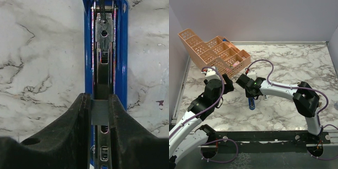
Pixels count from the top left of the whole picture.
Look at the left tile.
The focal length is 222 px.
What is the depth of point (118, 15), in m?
0.140
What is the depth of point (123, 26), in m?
0.151
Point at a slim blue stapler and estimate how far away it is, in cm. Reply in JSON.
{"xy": [120, 49], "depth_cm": 15.3}
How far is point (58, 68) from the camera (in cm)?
18.3
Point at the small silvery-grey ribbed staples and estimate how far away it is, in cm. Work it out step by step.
Location: (99, 115)
Edges: (99, 100), (99, 125)
Size in pixels = 125 − 100 = 25 px
True size ≈ 1.7 cm
Distance = focal length × true size / size in pixels = 222 × 1.7 / 25 = 15.1 cm
